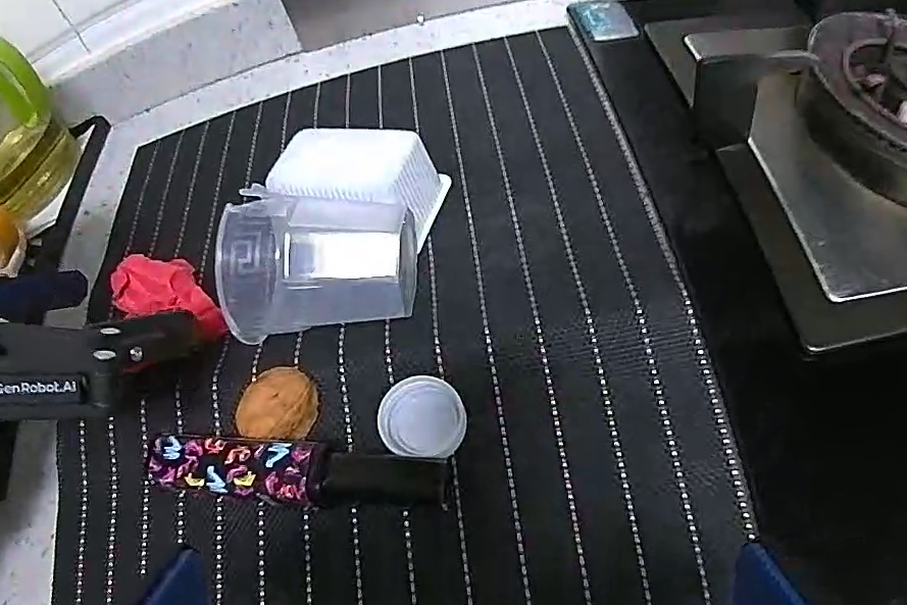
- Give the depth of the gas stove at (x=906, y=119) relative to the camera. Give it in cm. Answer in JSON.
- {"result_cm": 22.0}
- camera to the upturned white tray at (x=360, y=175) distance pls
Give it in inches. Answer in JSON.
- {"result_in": 10.2}
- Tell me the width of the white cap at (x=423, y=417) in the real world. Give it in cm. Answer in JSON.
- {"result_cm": 3.4}
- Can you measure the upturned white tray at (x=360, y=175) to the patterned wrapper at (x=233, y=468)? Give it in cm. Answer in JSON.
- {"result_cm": 13.3}
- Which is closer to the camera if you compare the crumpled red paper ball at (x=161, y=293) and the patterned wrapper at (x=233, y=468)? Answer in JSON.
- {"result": "patterned wrapper"}
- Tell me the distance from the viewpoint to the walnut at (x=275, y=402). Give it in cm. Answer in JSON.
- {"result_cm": 23.8}
